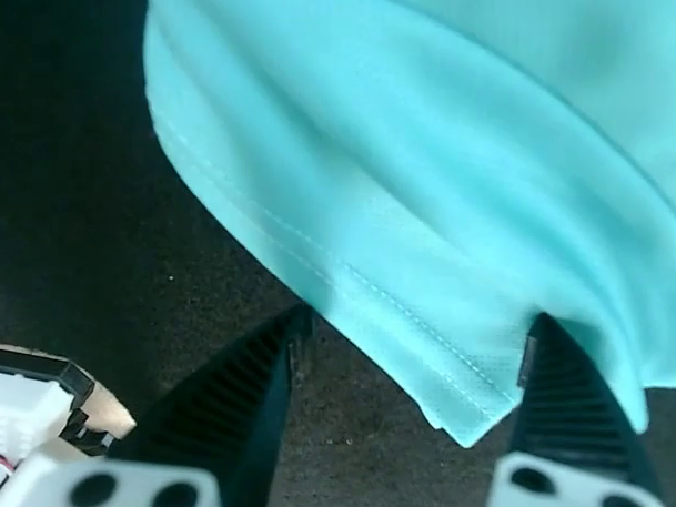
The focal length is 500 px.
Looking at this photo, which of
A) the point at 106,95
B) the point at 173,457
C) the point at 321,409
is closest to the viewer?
the point at 173,457

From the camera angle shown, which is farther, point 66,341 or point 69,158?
point 66,341

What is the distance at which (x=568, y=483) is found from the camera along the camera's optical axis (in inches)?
2.93

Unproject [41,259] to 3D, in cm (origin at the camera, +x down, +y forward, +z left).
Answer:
(0.2, 15.4, 9.0)

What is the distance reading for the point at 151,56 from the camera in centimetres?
10.7

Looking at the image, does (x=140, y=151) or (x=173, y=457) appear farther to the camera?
(x=140, y=151)

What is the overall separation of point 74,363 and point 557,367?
162mm

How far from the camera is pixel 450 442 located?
6.19 inches

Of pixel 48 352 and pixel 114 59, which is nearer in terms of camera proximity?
pixel 114 59

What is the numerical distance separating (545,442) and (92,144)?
119 millimetres

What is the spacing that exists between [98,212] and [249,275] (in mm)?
44

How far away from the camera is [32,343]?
0.182 m

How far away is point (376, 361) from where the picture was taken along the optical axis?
0.138 m

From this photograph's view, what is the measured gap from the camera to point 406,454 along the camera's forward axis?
0.166 meters

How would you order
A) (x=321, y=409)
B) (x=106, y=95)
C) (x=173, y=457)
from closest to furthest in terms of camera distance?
(x=173, y=457) → (x=106, y=95) → (x=321, y=409)

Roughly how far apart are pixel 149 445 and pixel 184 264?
6.5 centimetres

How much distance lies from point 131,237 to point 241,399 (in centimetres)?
6.7

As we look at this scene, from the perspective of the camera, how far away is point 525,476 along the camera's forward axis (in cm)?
7.6

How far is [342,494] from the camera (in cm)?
19.0

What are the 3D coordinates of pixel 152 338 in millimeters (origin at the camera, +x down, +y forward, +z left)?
(28, 163, 60)

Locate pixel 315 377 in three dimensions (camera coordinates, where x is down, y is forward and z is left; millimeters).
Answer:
(39, 156, 7)

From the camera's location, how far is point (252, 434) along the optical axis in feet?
0.287
